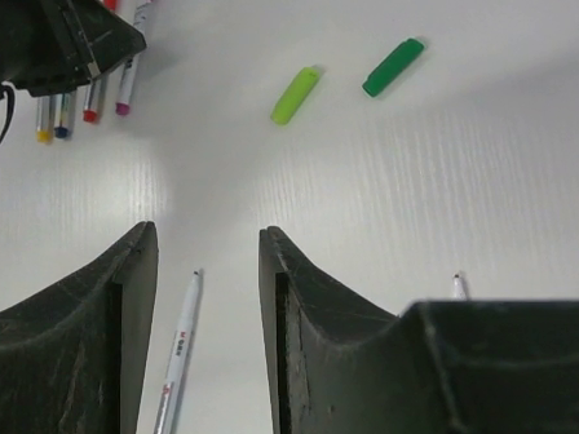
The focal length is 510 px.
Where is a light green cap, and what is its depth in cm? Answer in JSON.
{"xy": [309, 75], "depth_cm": 33.1}
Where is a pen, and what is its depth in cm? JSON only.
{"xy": [171, 394], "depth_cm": 32.1}
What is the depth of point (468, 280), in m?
0.269
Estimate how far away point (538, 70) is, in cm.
28.0
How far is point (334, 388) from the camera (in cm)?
6.5
